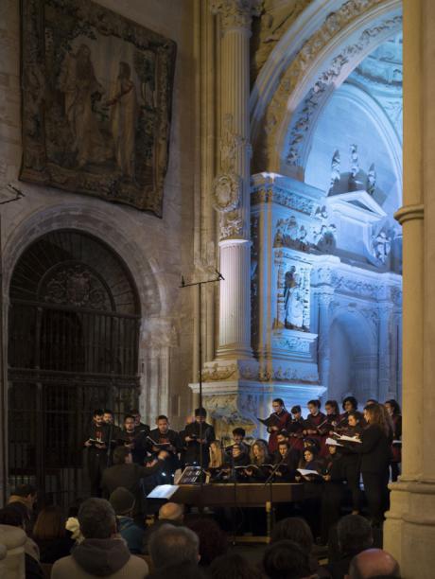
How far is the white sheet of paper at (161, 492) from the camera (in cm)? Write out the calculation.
Edge pixels: (147, 497), (179, 486)
Real span ≈ 41.7 cm
Span in pixels = sqrt((179 - 147)^2 + (497 - 486)^2) = 34 px
Focal length ≈ 950 px
Depth = focal length * real span / span in pixels = 950 * 41.7 / 34 = 1165.1 cm
